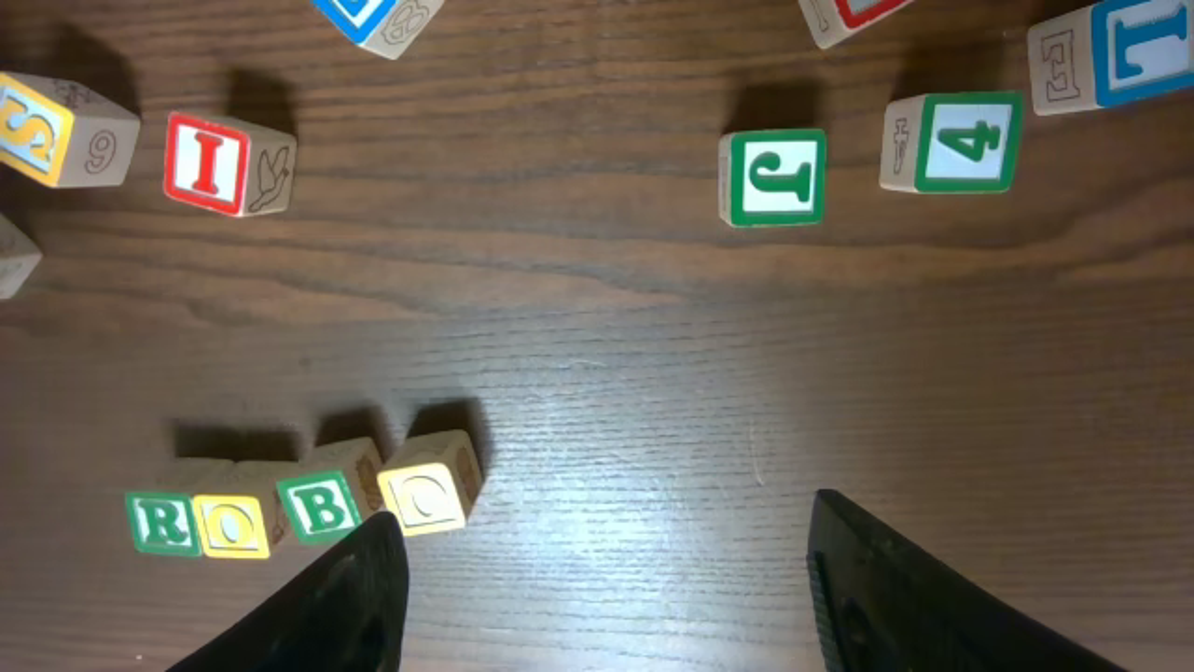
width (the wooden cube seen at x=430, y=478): 4.0 centimetres.
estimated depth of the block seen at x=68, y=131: 21.0 centimetres.
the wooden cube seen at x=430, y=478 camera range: 23.5 centimetres.
